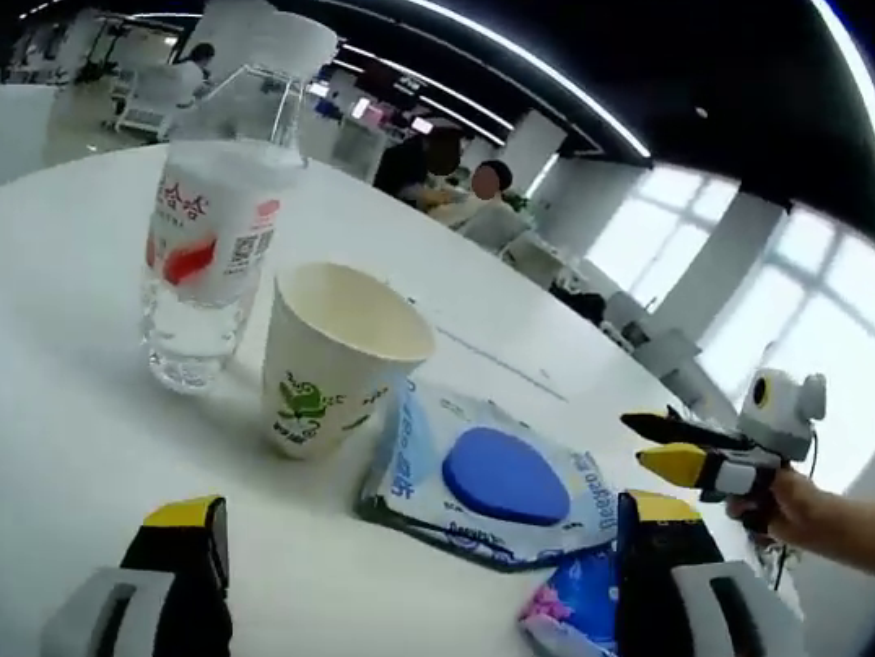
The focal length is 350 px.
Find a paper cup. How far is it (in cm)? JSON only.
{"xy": [329, 360], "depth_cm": 12.2}
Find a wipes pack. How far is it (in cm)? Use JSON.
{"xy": [491, 482], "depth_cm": 20.5}
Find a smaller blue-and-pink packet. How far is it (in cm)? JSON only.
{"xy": [581, 620], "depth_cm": 13.3}
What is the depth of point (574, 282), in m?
2.910
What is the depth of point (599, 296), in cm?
223.8
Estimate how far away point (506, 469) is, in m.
0.222
